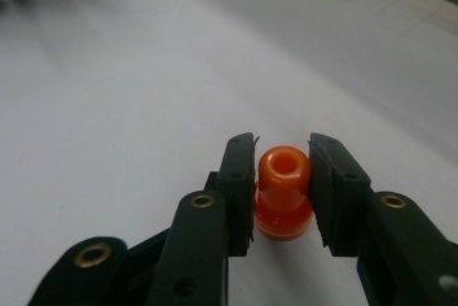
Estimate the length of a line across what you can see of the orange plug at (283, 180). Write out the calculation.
Actual size ≈ 3.5 cm
Edges: (283, 147), (283, 240)
Size in the image = 240 - 147 = 93 px
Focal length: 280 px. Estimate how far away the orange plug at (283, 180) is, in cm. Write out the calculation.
Distance from the camera = focal length · actual size / size in the image = 280 · 3.5 / 93 = 10.5 cm
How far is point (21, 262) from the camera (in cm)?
11.3
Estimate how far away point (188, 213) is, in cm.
6.6
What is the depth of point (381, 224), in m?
0.063
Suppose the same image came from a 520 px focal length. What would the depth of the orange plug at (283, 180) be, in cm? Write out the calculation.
Distance from the camera = focal length · actual size / size in the image = 520 · 3.5 / 93 = 19.6 cm
